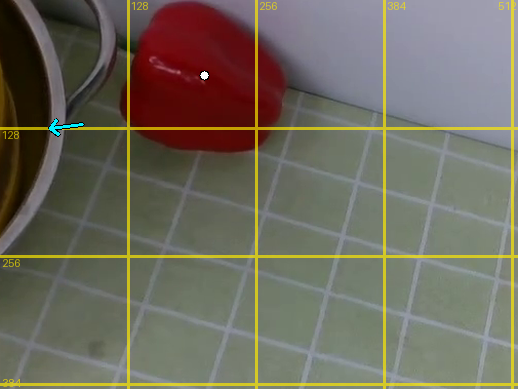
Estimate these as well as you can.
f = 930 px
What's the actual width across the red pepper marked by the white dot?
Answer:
About 3.4 inches.
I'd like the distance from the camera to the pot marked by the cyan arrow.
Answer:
About 18.3 inches.
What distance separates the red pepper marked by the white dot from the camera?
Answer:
About 20.0 inches.
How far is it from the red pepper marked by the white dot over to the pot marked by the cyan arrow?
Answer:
About 3.6 inches.
